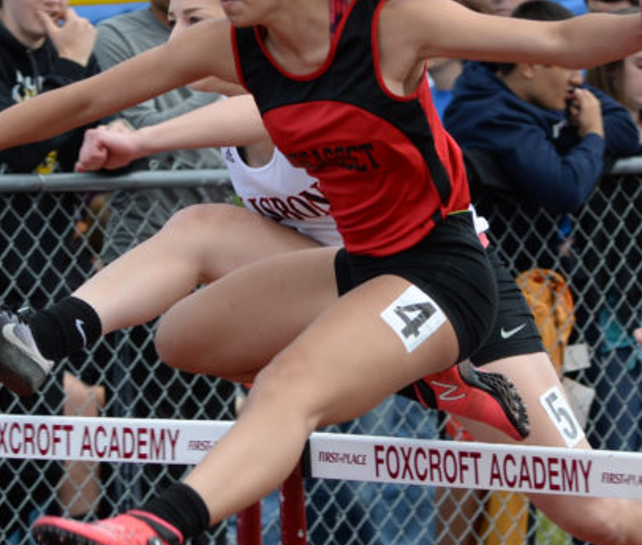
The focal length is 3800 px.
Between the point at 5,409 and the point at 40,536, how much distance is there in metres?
5.48

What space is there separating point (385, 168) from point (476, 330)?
46cm

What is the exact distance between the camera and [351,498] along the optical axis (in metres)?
13.3

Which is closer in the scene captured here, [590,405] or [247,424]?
[247,424]

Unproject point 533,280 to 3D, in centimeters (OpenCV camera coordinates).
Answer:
(72, 3, 1288)

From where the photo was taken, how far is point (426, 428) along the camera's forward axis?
532 inches

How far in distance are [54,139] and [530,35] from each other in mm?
4451

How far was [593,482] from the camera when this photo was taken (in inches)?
316

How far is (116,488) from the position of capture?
13283 mm

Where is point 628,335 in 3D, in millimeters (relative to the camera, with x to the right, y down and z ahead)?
(1074, 221, 13286)

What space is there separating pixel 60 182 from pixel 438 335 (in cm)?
355

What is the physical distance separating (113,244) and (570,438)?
11.2 feet

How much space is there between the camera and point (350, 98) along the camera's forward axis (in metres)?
8.51

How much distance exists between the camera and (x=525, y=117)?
12626mm

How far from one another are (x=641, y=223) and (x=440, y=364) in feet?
14.9

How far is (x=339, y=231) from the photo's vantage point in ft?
30.6

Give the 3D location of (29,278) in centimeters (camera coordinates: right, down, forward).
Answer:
(-94, 2, 1223)

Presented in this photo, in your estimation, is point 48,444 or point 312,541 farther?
point 312,541

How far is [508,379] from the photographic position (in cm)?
959

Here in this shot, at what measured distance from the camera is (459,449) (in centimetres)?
849

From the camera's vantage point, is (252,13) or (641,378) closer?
(252,13)
